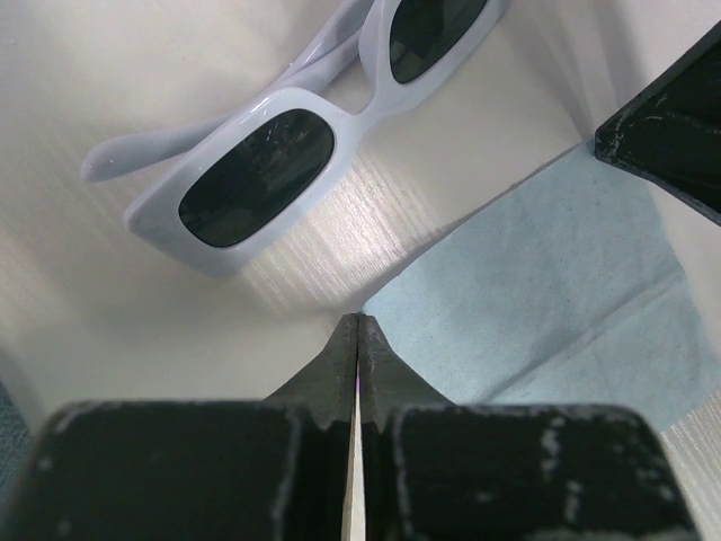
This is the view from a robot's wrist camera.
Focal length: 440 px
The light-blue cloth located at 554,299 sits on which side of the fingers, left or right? right
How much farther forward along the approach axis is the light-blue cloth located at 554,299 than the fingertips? 2.2 centimeters
